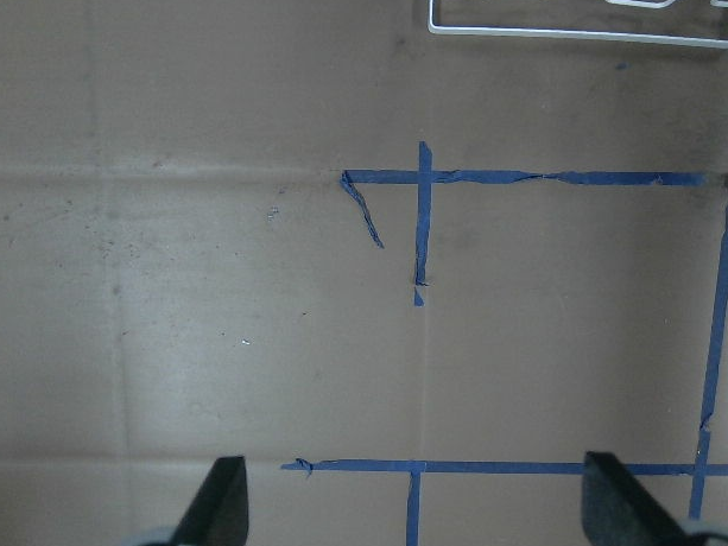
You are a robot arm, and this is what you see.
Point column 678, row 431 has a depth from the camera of 45.5 centimeters.
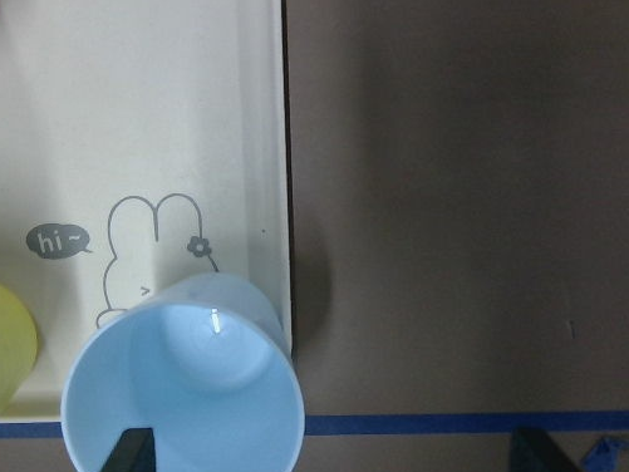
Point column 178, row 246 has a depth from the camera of 25.8 centimeters.
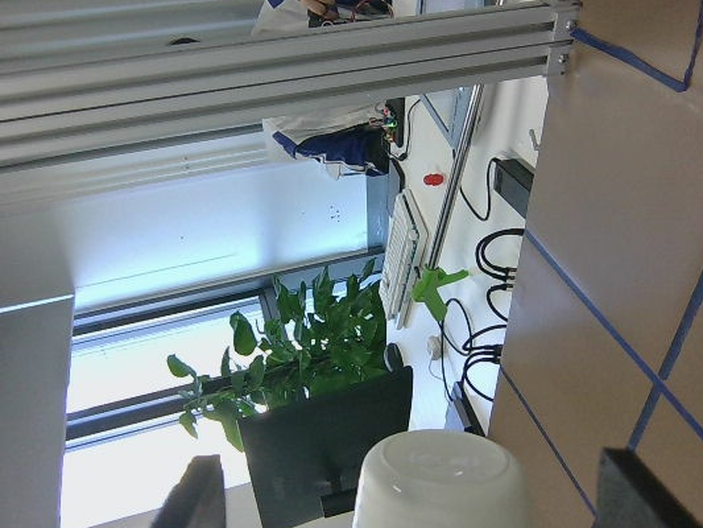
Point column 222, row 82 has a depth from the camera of 47.2 centimeters.
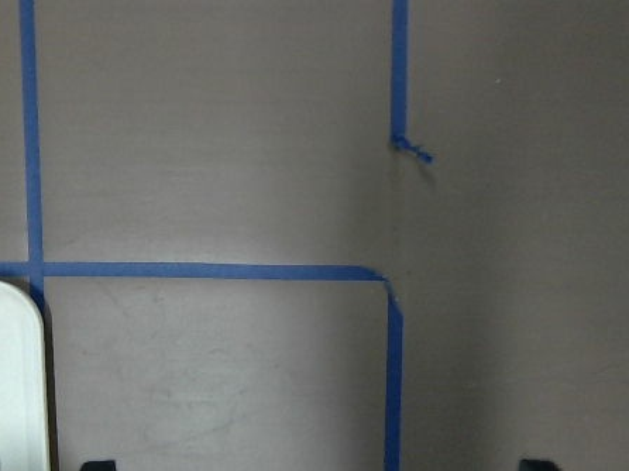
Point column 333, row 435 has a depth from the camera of 44.1 centimeters.
